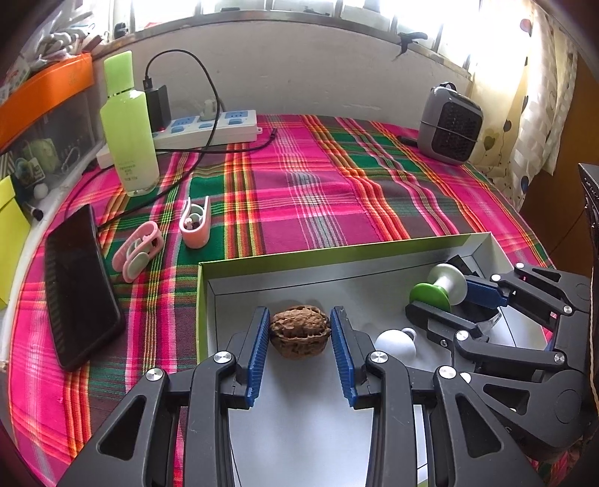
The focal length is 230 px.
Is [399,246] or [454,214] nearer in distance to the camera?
[399,246]

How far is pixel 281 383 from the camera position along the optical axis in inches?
4.45

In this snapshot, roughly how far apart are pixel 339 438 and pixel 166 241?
18.5 cm

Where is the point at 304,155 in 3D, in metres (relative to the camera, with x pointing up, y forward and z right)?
(0.123, 0.268, 0.007)

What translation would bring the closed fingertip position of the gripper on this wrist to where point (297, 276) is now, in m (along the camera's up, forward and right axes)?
(0.021, 0.012, -0.001)

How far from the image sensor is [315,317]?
0.366 feet

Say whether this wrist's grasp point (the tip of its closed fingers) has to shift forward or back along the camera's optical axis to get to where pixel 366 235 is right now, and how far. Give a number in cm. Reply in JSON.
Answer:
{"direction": "forward", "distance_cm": 6.0}

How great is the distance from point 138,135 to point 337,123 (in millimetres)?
326

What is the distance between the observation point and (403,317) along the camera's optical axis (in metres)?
0.144

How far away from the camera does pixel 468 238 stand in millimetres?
158

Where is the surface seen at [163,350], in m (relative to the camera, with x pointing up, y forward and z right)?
(-0.059, 0.115, -0.083)

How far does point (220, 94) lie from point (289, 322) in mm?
466

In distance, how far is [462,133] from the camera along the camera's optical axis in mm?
277

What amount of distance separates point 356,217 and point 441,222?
0.337 ft

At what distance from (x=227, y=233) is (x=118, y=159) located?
0.473 ft

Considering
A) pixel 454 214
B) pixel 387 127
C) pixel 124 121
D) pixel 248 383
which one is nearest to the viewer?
pixel 248 383

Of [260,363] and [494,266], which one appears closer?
[260,363]

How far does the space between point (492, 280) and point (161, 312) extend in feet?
0.749

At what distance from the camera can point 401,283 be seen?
161 millimetres

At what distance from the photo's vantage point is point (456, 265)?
152mm

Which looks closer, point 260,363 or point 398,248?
point 260,363

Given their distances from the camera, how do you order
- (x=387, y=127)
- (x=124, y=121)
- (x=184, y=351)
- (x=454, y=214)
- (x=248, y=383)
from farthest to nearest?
(x=387, y=127), (x=454, y=214), (x=124, y=121), (x=184, y=351), (x=248, y=383)

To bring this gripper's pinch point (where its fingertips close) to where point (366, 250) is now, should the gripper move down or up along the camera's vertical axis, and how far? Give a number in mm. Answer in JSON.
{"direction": "up", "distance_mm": 38}

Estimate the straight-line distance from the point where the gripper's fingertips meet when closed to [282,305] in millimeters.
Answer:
16

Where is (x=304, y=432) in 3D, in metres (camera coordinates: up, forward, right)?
(-0.095, 0.096, 0.002)

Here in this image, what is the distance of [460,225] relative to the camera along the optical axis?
219 millimetres

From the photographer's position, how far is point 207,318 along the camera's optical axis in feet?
0.372
